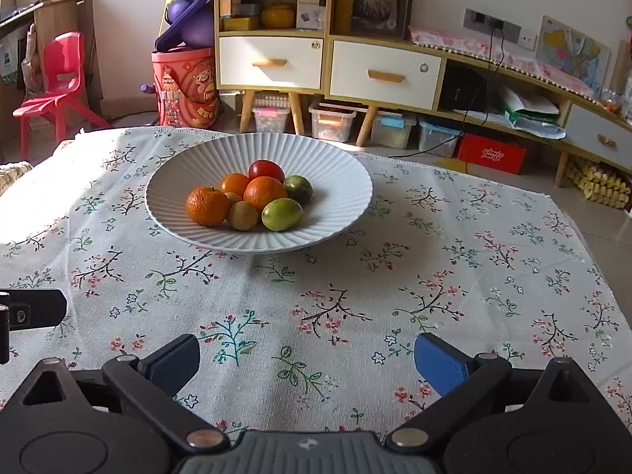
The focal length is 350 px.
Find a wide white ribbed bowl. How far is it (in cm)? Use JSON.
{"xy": [341, 182], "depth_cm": 32.8}
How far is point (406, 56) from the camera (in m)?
0.943
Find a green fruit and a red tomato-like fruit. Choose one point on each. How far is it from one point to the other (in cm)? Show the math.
Green fruit: at (282, 214), depth ≈ 27.3 cm
Red tomato-like fruit: at (261, 167), depth ≈ 32.4 cm
Offset in the image plane ≈ 5.7 cm
Depth offset = 32.4 − 27.3 = 5.1 cm
Total distance = √(offset in the image plane² + depth offset²) = √(5.7² + 5.1²) = 7.6 cm
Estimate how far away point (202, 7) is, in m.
0.937
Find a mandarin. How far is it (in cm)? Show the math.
Pixel: (261, 190)
Edges: (247, 201), (280, 181)
Apparent size = √((280 − 247)² + (201 − 181)²) = 39 px
Actual size ≈ 3.4 cm
Depth = focal length × actual size ÷ apparent size = 350 × 3.4 ÷ 39 = 30.5 cm
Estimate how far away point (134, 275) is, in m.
0.261
